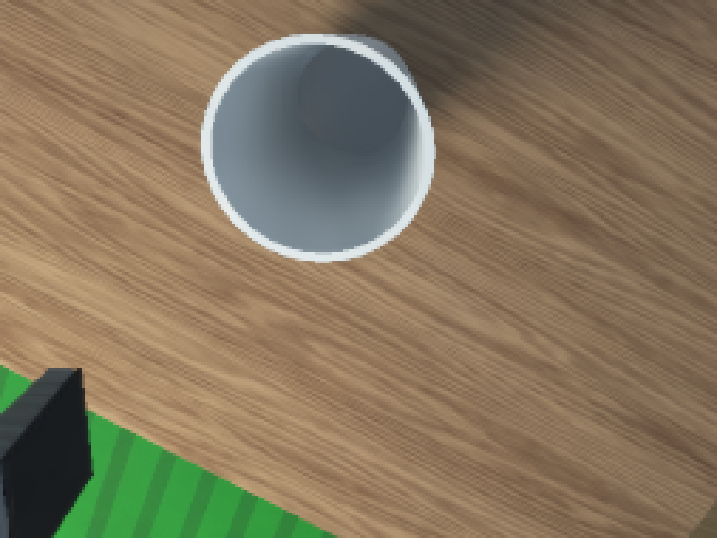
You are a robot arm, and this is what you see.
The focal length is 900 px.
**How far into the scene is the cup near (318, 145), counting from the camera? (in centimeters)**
38.2 cm

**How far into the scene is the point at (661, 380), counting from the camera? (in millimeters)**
415 mm

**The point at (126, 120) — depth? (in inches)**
15.7 in

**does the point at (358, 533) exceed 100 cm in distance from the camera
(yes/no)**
no

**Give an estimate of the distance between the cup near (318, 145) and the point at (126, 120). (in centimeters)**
8.6 cm

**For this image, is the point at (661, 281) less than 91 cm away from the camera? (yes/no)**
yes

